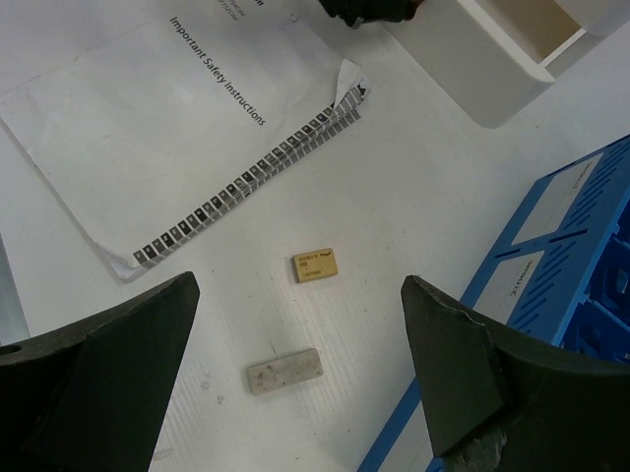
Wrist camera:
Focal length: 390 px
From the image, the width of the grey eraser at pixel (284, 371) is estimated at 2.1 centimeters.
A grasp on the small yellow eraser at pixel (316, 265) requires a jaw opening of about 2.3 centimeters.
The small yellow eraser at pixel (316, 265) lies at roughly 30.7 centimeters from the camera.
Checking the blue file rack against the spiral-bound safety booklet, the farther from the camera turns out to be the spiral-bound safety booklet.
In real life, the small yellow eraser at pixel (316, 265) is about 3.5 centimeters long.
